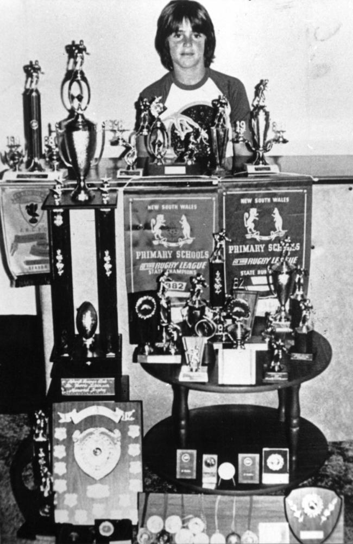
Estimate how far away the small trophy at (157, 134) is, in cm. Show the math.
Endpoints: (157, 97), (157, 164)
Physical size ≈ 31.3 cm
Apparent size = 164 - 97 = 67 px
Focal length ≈ 610 px
Depth = focal length · physical size / apparent size = 610 · 31.3 / 67 = 285.0 cm
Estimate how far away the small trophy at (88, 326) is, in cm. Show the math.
Endpoints: (86, 301), (86, 358)
Physical size ≈ 23.7 cm
Apparent size = 358 - 301 = 57 px
Depth = focal length · physical size / apparent size = 610 · 23.7 / 57 = 253.6 cm
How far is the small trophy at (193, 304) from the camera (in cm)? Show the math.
Endpoints: (201, 273), (187, 335)
Physical size ≈ 26.0 cm
Apparent size = √((201 - 187)² + (335 - 273)²) = 64 px
Depth = focal length · physical size / apparent size = 610 · 26.0 / 64 = 247.8 cm
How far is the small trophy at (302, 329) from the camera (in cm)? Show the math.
Endpoints: (307, 298), (306, 360)
Physical size ≈ 26.0 cm
Apparent size = √((307 - 306)² + (360 - 298)²) = 62 px
Depth = focal length · physical size / apparent size = 610 · 26.0 / 62 = 255.8 cm
